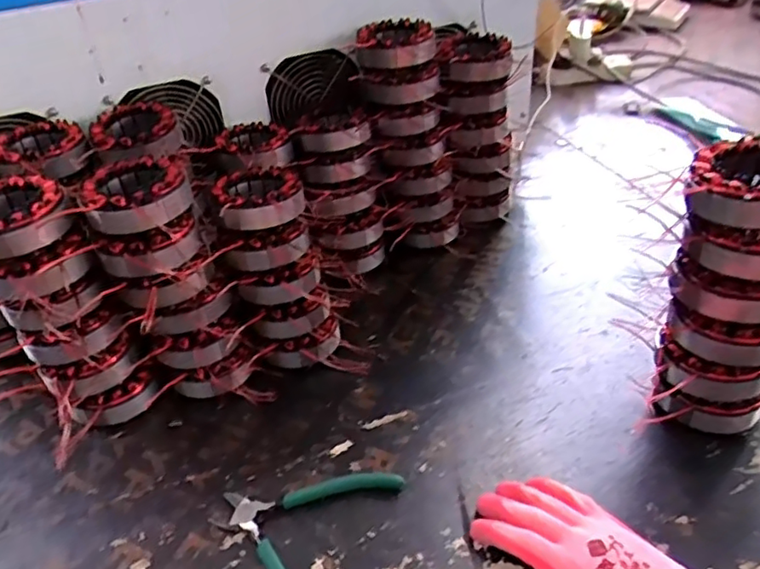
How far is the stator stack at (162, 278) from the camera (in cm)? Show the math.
Endpoints: (122, 160), (210, 397)
Physical span ≈ 23.5 cm
Span in pixels = √((210 - 122)² + (397 - 160)²) = 253 px
Focal length ≈ 600 px
Distance = focal length × physical span / span in pixels = 600 × 23.5 / 253 = 55.7 cm
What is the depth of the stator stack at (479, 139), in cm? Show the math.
Endpoints: (474, 32), (474, 223)
Physical span ≈ 24.7 cm
Span in pixels = 223 - 32 = 191 px
Distance = focal length × physical span / span in pixels = 600 × 24.7 / 191 = 77.6 cm
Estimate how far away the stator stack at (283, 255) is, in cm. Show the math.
Endpoints: (248, 170), (300, 368)
Physical span ≈ 20.4 cm
Span in pixels = √((300 - 248)² + (368 - 170)²) = 205 px
Distance = focal length × physical span / span in pixels = 600 × 20.4 / 205 = 59.7 cm
